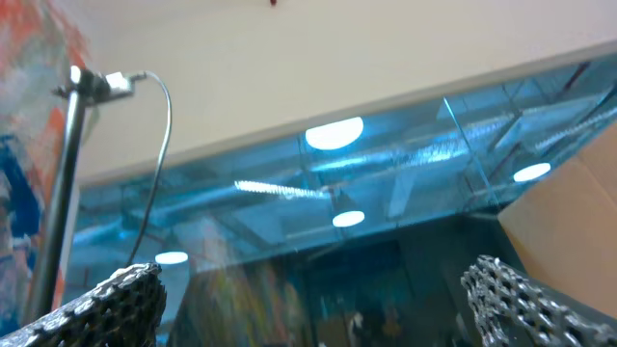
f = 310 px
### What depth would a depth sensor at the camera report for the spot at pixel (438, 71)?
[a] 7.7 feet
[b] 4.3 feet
b

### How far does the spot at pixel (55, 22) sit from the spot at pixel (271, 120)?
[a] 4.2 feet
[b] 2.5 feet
a

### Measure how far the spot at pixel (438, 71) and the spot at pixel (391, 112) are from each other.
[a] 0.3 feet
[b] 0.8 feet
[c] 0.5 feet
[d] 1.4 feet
b

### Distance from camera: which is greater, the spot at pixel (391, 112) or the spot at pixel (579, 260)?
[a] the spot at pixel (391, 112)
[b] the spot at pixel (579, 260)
a

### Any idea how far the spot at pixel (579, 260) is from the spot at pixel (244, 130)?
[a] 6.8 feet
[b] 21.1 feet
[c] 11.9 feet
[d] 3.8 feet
d

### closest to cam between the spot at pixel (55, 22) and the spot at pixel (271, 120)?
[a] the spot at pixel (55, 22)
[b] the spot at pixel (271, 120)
b

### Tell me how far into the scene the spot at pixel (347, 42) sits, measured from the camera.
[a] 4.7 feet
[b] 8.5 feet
a

